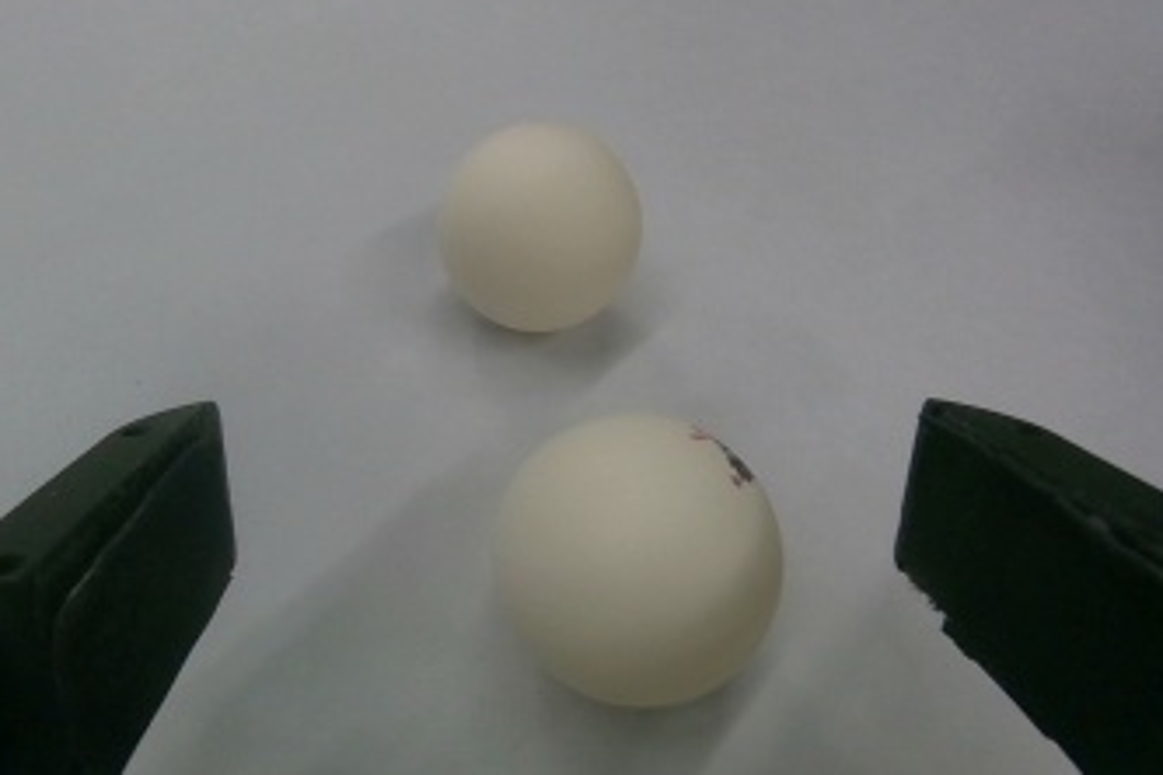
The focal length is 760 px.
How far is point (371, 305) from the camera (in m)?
0.157
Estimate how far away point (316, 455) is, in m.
0.133
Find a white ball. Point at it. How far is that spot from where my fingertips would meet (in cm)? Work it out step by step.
Where the fingertips would meet: pixel (554, 431), depth ≈ 11.2 cm
White ball: pixel (637, 539), depth ≈ 8.8 cm
Forward = object depth - fingertip depth = 8.8 - 11.2 = -2.4 cm
Right of the fingertips ≈ 0.7 cm
Down from the fingertips ≈ 1.1 cm
Total distance = sqrt(forward^2 + right^2 + down^2) = sqrt((-2.4)^2 + 0.7^2 + 1.1^2) = 2.7 cm
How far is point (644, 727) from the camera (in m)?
0.110
